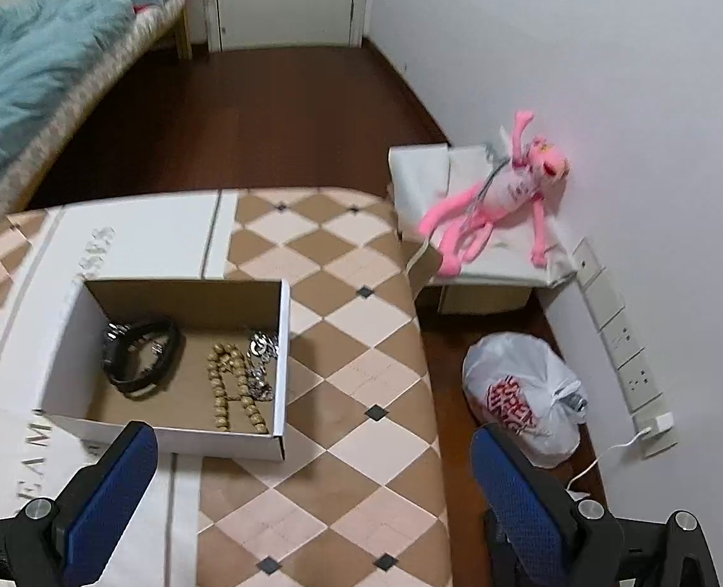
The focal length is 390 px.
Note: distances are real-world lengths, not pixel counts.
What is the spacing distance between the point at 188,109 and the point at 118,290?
1501mm

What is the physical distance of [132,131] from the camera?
130.5 centimetres

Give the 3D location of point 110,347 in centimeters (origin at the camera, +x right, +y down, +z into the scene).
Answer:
(-20.3, 4.2, 26.9)

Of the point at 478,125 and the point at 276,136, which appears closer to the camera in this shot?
the point at 478,125

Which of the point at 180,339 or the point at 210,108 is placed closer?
the point at 180,339

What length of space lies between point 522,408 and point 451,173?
597 millimetres

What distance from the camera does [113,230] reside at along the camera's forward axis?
1.276 ft

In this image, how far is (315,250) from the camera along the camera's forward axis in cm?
40.4

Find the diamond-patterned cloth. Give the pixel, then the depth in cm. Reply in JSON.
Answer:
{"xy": [353, 365], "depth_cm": 32.9}

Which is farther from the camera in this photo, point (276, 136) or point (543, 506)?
point (276, 136)

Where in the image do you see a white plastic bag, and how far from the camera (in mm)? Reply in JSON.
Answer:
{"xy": [525, 393], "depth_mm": 624}

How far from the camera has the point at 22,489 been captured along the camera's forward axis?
20.4 cm

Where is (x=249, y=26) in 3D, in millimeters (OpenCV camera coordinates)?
(-605, -1617, 1868)

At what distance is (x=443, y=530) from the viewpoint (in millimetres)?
255

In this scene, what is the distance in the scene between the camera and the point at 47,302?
319 mm

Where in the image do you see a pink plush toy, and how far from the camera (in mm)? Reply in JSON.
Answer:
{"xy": [501, 197], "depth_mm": 805}

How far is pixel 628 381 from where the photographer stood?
598 millimetres

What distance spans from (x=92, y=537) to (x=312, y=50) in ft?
8.074

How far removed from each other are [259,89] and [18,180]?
1343mm

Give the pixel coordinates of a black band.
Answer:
[142, 359]

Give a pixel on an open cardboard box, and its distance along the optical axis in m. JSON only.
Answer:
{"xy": [64, 347], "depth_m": 0.232}

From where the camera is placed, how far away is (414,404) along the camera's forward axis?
31.4 cm
